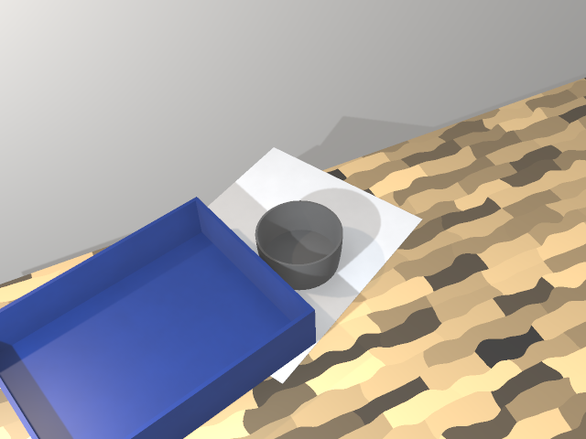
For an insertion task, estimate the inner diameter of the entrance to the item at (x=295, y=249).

12.8 cm

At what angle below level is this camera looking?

47°

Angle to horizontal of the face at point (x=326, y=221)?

86°

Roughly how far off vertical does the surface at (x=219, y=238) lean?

0°

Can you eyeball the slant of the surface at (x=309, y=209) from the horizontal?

87°

